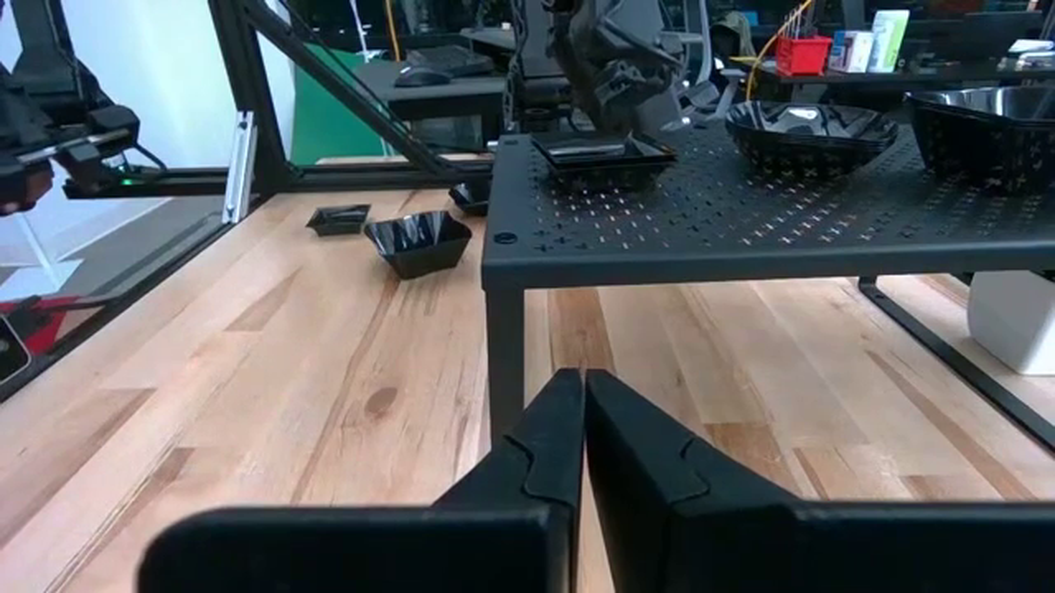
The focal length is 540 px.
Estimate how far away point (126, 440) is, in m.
0.307
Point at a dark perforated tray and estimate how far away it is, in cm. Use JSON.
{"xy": [722, 224], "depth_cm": 22.0}
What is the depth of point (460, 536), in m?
0.035
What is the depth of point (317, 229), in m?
0.575
